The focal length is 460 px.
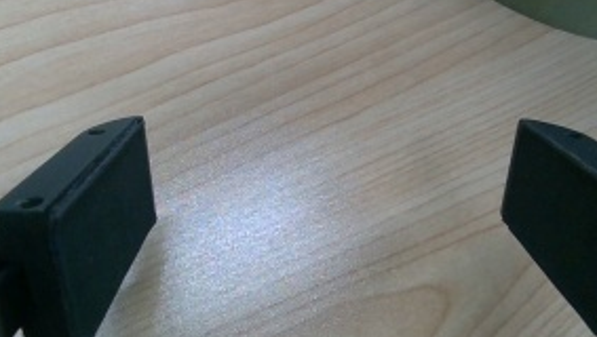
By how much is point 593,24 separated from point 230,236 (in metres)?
0.155

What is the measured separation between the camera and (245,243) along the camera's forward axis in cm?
11.6

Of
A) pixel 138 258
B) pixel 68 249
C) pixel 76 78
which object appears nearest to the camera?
pixel 68 249

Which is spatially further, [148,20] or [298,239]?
[148,20]

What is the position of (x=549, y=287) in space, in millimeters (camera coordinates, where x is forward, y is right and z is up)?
(121, 67, -32)

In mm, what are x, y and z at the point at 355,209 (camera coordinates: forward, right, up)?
(125, 16, -11)

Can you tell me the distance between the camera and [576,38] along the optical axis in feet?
0.568

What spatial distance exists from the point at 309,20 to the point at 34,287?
0.121 m

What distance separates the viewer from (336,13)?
16.1 cm

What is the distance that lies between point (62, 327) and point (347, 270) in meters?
0.067

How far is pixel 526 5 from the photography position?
17.1 centimetres

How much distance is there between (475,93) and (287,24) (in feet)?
0.222

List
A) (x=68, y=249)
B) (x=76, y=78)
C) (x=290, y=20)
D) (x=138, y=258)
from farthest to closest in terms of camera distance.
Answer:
(x=290, y=20), (x=76, y=78), (x=138, y=258), (x=68, y=249)

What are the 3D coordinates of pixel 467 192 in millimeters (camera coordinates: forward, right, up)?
(132, 49, -7)

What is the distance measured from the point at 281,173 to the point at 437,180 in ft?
0.150

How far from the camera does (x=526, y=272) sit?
0.402ft

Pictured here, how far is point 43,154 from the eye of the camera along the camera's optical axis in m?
0.121

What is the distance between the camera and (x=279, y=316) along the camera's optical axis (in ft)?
0.357

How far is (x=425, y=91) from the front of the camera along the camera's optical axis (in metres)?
0.149

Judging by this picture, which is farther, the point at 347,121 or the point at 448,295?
the point at 347,121

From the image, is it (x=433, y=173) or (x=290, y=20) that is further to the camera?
(x=290, y=20)

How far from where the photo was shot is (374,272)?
4.61 inches

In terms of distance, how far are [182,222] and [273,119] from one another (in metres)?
0.041
